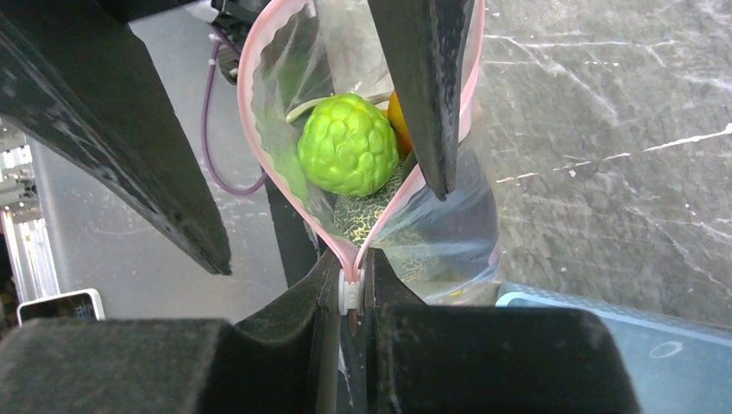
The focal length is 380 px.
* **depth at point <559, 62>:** 42.5 cm
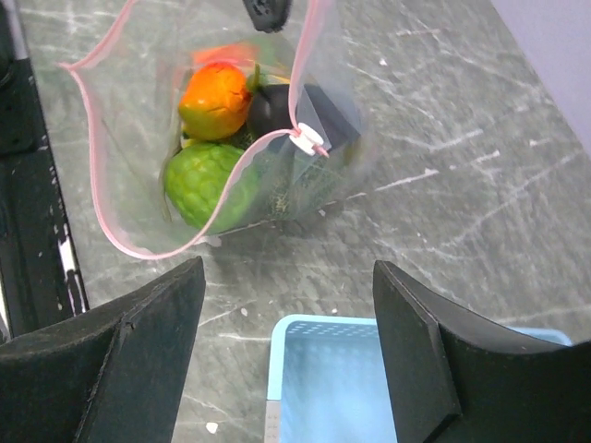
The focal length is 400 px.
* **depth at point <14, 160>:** 40.3 cm
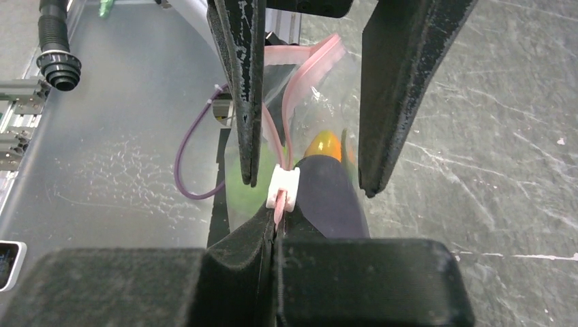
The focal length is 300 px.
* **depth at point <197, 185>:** 49.5 cm
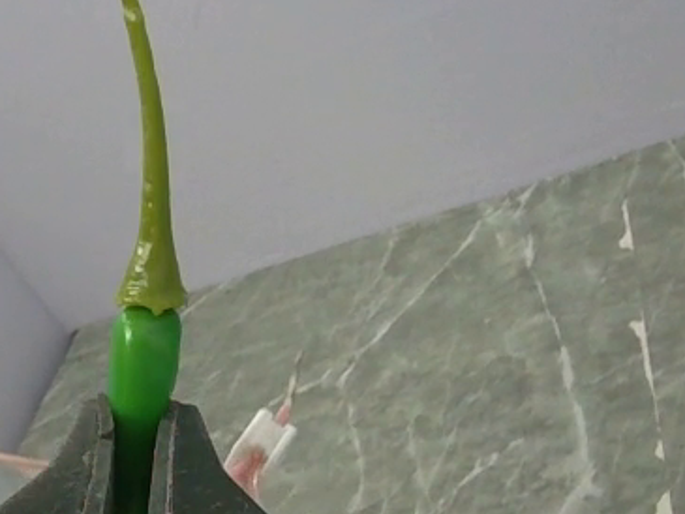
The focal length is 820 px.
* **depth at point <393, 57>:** 58.5 cm
